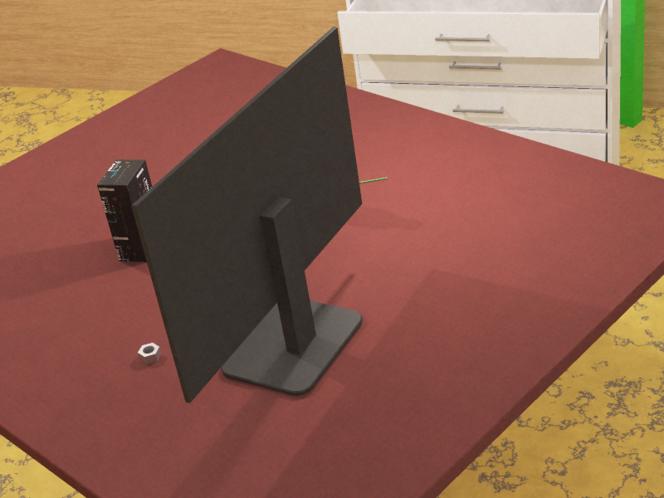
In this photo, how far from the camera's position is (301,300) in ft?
6.05

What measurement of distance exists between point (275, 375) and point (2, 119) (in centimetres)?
336.1

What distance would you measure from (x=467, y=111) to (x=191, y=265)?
2.10 meters

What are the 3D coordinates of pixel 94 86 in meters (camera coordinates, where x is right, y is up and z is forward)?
(-1.032, 0.704, 4.961)

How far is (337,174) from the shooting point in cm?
193.5

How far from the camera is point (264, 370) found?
1.85 metres

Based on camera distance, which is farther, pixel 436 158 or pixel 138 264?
pixel 436 158

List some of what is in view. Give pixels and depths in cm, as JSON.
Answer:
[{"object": "nut", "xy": [149, 353], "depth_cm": 194.5}, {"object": "box", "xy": [119, 202], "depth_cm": 210.8}]

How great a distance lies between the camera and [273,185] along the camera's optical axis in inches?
69.16

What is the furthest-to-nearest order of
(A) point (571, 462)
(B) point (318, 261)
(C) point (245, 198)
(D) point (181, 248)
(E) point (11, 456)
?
1. (E) point (11, 456)
2. (A) point (571, 462)
3. (B) point (318, 261)
4. (C) point (245, 198)
5. (D) point (181, 248)

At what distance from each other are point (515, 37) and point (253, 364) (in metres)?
1.74

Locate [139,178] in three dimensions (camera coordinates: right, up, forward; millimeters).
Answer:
(-358, 131, 2132)

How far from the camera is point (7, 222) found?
7.775 feet

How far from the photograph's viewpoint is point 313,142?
1843 millimetres

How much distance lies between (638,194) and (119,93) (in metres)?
3.19

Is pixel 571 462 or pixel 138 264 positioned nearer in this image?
pixel 138 264

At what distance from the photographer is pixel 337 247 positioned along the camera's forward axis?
2.13 m

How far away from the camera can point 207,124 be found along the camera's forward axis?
2.61m
